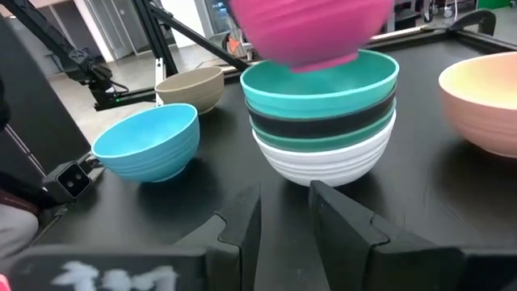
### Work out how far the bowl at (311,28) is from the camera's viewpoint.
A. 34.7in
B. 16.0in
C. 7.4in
C

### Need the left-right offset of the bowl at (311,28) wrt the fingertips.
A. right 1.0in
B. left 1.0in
A

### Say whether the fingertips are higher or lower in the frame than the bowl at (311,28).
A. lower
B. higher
A

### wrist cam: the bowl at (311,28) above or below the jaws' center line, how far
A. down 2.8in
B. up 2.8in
B

